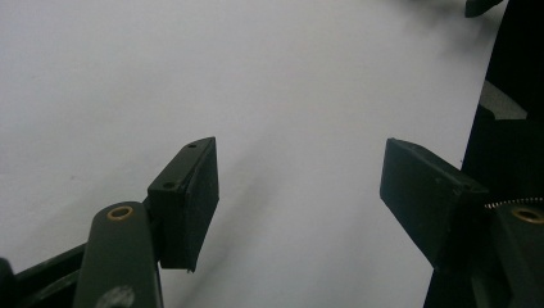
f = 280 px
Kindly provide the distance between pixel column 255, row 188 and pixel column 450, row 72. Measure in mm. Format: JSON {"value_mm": 235}
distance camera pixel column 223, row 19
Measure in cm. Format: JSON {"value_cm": 21.6}
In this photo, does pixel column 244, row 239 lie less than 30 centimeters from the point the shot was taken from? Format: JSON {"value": true}
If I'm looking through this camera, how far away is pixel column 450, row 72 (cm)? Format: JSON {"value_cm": 26.9}
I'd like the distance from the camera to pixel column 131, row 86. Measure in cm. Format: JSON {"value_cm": 16.8}
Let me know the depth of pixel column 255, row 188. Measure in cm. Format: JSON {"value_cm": 16.0}
